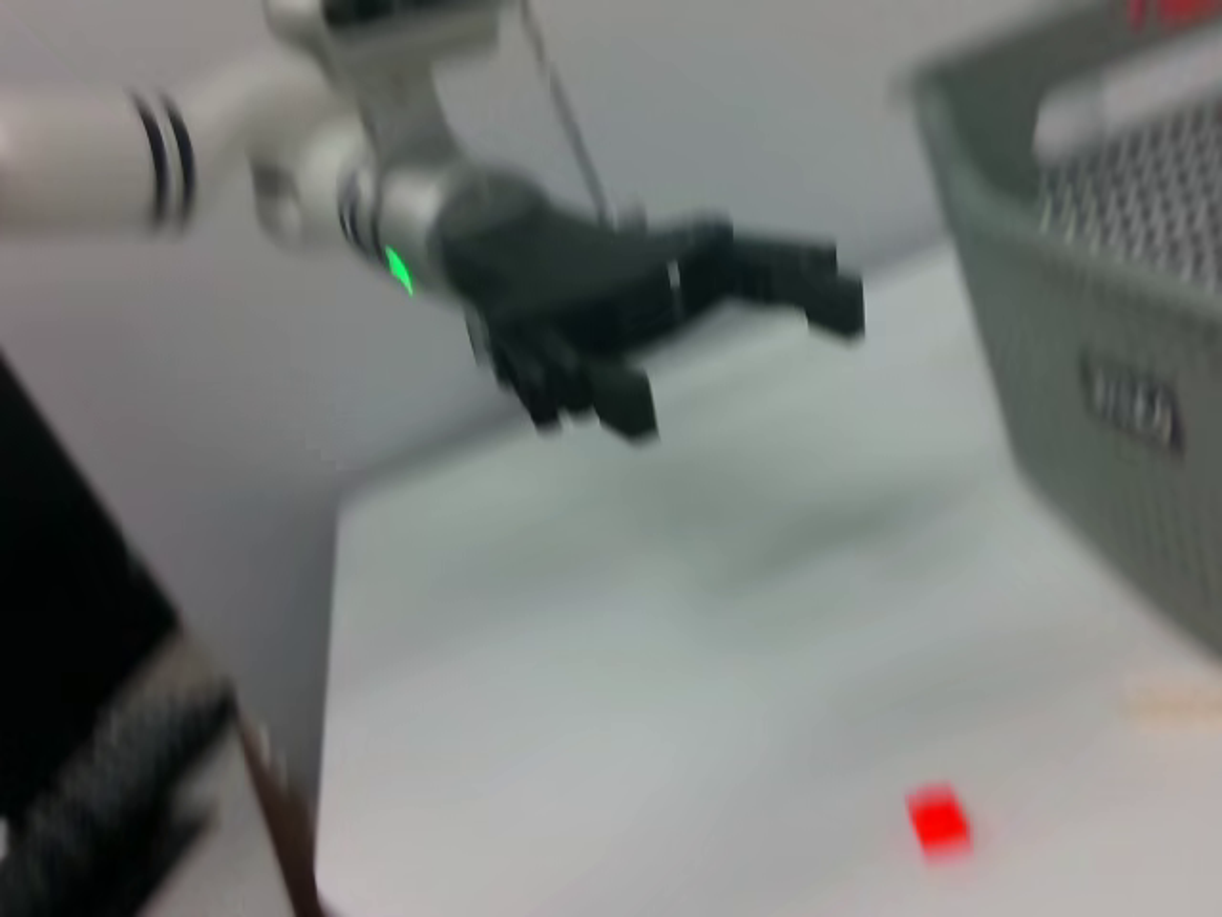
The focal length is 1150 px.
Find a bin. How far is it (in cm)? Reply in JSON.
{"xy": [1108, 344], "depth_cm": 35.7}
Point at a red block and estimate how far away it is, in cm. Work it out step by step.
Pixel: (936, 820)
Edges: (914, 829), (965, 812)
Apparent span = √((965 − 914)² + (829 − 812)²) = 54 px
Physical span ≈ 1.7 cm
Depth = focal length × physical span ÷ apparent span = 1150 × 1.7 ÷ 54 = 36.2 cm
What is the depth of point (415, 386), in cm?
80.8
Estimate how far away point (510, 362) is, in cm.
41.2
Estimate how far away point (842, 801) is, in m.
0.399
